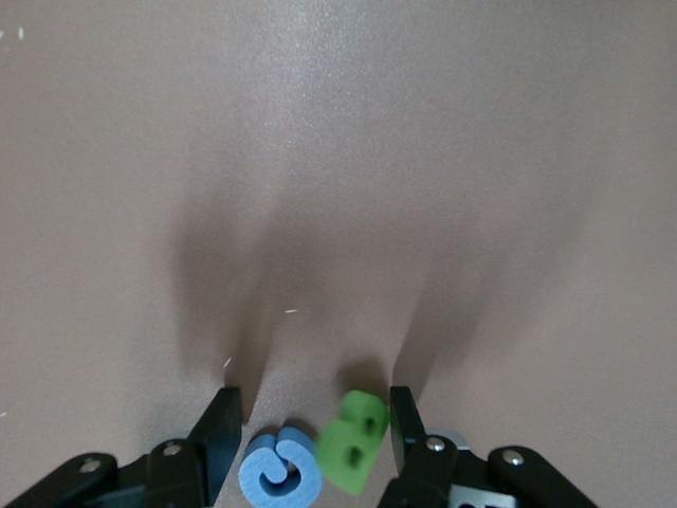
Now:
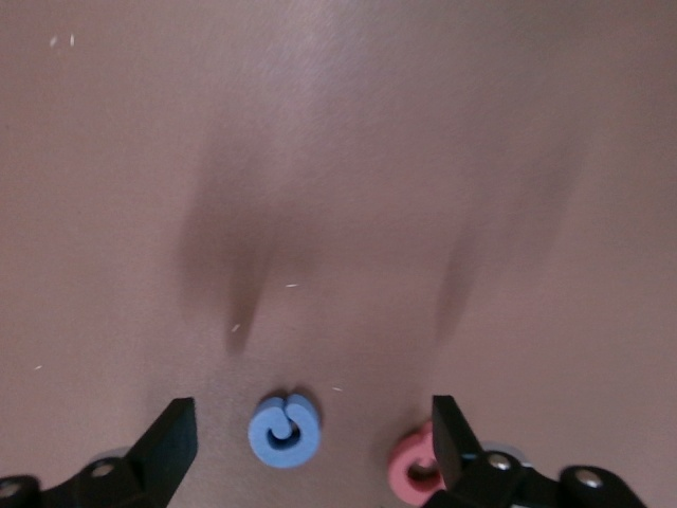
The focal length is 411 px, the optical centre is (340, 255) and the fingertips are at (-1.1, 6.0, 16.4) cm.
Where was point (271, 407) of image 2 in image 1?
[260, 448]
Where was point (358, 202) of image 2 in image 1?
[364, 210]
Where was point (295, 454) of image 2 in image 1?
[298, 497]
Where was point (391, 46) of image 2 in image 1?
[399, 21]
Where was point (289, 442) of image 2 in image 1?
[287, 485]
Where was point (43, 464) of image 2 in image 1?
out of view
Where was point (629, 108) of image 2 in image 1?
out of view
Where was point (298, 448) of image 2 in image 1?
[299, 489]
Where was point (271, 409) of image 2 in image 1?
[260, 450]
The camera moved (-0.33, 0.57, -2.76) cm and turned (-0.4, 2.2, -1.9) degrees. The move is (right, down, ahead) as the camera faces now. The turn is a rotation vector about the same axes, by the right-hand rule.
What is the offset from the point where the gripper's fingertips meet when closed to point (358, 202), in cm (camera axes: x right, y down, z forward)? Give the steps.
Match in image 1: (364, 210)
Lens distortion: small
Without the rotation = (364, 210) rotated by (0.4, -2.2, 1.9) degrees = (350, 208)
Parallax in x = 350 - 358 = -8 px, too small to triangulate
Estimated depth ~ 17.3 cm
Right of the camera = (x - centre x) * depth / focal length = (358 - 340) * 17.3 / 411 = 0.8 cm
Down from the camera = (y - centre y) * depth / focal length = (202 - 255) * 17.3 / 411 = -2.2 cm
Offset = (right, down, depth) - fingertips = (0.8, -2.2, 17.3) - (-1.1, 6.0, 16.4) = (1.9, -8.2, 0.9) cm
Is that point where the fingertips would close? no
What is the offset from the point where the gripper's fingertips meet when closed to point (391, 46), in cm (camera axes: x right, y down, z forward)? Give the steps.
Match in image 1: (399, 21)
Lens distortion: small
Without the rotation = (399, 21) rotated by (0.4, -2.2, 1.9) degrees = (391, 20)
Parallax in y = 20 - 46 = -26 px
Pixels from centre = 20 - 255 = -235 px
Depth = (focal length * move down - pixels from centre * move ahead) / parallax = (411 * 0.57 - (-235) * (-2.76)) / (-26) = (234.27 - 648.6) / (-26) = -414.33 / (-26) = 15.9 cm
Right of the camera = (x - centre x) * depth / focal length = (391 - 340) * 15.9 / 411 = 2.0 cm
Down from the camera = (y - centre y) * depth / focal length = (46 - 255) * 15.9 / 411 = -8.1 cm
Offset = (right, down, depth) - fingertips = (2.0, -8.1, 15.9) - (-1.1, 6.0, 16.4) = (3.1, -14.1, -0.5) cm
Is that point where the fingertips would close? no
